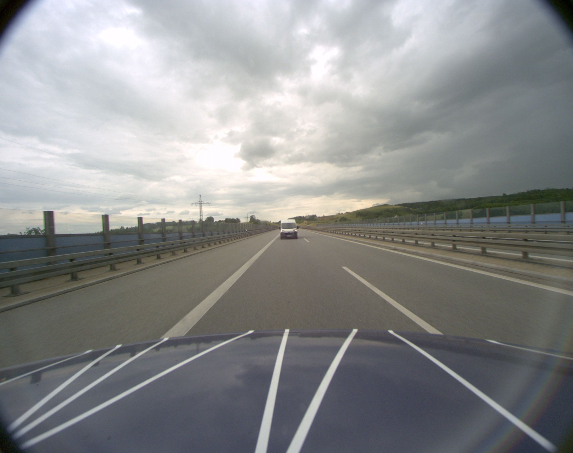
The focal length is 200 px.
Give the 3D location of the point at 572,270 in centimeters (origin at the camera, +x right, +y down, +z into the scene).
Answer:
(751, 110, 531)

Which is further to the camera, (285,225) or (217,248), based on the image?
(285,225)

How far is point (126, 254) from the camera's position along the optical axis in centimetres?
811

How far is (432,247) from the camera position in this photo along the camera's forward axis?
36.3 ft

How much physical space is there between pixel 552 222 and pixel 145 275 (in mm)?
29341

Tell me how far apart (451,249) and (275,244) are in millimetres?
12545

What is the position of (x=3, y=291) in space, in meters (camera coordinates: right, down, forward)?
(-6.25, 1.37, 4.42)

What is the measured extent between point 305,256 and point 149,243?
28.9 ft

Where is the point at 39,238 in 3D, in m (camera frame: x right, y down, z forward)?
(-7.78, 0.30, 6.32)

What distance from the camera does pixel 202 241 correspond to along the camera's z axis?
15440mm

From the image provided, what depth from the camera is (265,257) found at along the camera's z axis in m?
11.0

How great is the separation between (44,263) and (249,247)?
1127 centimetres

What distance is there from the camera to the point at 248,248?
15.7 metres

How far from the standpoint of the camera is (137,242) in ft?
33.2

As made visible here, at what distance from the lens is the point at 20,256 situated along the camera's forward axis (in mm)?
5696

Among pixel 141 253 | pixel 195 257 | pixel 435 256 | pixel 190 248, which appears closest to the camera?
pixel 435 256

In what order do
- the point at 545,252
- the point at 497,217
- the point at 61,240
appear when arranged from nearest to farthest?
the point at 545,252 < the point at 61,240 < the point at 497,217

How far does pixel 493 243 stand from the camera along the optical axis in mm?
6961

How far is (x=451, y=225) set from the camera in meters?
26.0

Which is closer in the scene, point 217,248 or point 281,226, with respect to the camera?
point 217,248

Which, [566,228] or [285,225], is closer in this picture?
[566,228]

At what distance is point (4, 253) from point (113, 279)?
8.27 feet

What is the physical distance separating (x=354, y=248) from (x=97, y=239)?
518 inches
